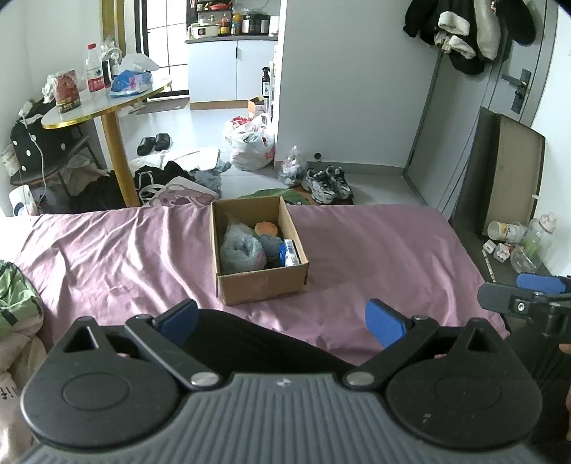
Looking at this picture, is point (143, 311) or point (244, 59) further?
point (244, 59)

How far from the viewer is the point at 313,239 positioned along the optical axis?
0.594 metres

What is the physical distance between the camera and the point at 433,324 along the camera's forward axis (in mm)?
84

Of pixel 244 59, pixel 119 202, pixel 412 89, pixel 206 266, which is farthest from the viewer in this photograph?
pixel 244 59

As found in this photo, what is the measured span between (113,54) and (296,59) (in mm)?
2163

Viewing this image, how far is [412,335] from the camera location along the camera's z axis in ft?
0.261

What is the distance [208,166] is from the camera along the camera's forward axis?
5.149ft

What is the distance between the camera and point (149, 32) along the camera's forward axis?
1.967 m

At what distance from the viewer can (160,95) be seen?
2.563m

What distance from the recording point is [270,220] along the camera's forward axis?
1.924 feet

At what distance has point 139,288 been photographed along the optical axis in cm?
47.2

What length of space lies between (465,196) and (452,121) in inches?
29.50

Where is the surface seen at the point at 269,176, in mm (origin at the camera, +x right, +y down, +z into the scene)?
(-75, -370, 1552)

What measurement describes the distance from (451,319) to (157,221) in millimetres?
691

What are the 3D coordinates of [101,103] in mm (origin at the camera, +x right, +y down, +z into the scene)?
(-580, -431, 620)

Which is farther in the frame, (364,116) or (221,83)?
(221,83)

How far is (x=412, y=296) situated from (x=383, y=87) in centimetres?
126.1

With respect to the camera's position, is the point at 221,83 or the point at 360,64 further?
the point at 221,83

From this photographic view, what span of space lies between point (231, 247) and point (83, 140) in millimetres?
1231

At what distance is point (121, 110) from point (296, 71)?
2206mm

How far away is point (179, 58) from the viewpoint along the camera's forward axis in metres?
2.275

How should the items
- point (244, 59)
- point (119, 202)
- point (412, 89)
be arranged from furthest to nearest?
point (244, 59) > point (412, 89) > point (119, 202)

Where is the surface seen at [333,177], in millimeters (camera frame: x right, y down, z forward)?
(277, -328, 1400)
